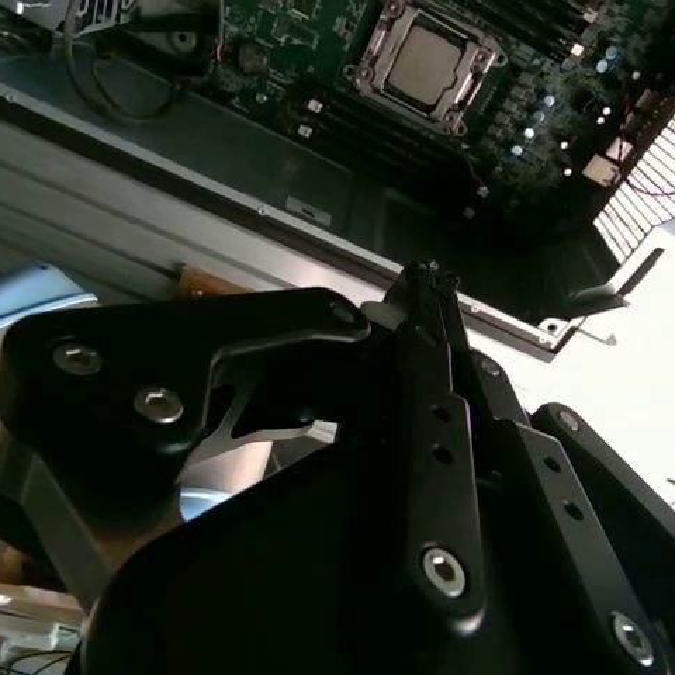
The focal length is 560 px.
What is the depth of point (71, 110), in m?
0.307
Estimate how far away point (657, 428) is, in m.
0.619
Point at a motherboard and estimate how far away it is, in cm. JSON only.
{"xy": [471, 104], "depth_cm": 41.2}
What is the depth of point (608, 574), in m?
0.071
